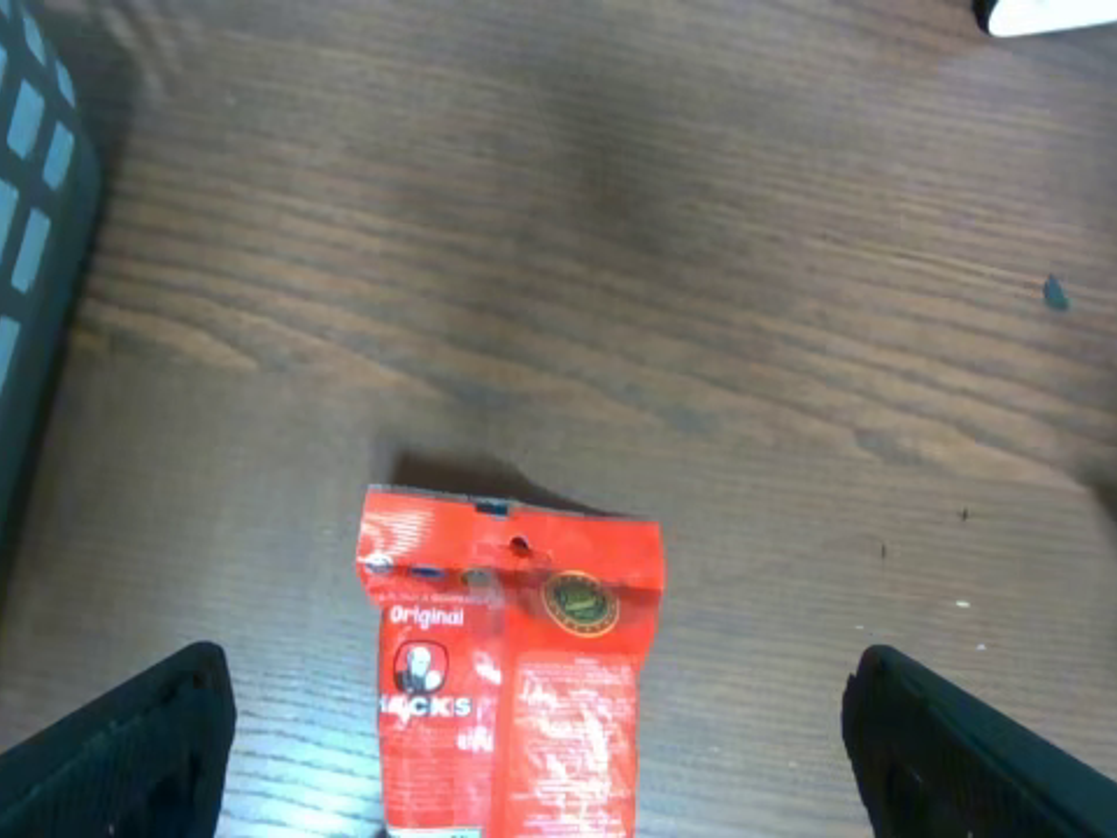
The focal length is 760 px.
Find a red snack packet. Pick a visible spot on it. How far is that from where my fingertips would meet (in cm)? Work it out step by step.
Where the fingertips would meet: pixel (525, 687), depth ≈ 9.5 cm
Red snack packet: pixel (515, 590), depth ≈ 25.6 cm
Ahead = object depth − fingertip depth = 25.6 − 9.5 = 16.1 cm
Right of the fingertips ≈ -0.5 cm
Down from the fingertips ≈ 2.4 cm
Total distance = √(ahead² + right² + down²) = √(16.1² + (-0.5)² + 2.4²) = 16.3 cm
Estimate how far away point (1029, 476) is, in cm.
31.1
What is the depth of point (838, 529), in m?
0.30
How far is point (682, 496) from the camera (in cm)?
29.9
